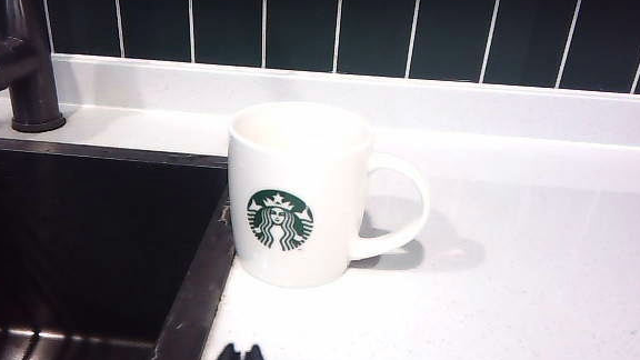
Let me know whether the mug near (302, 161) exceeds 28 cm in width. nope
What's the camera depth reading for the mug near (302, 161), in cm? About 26.3 cm.
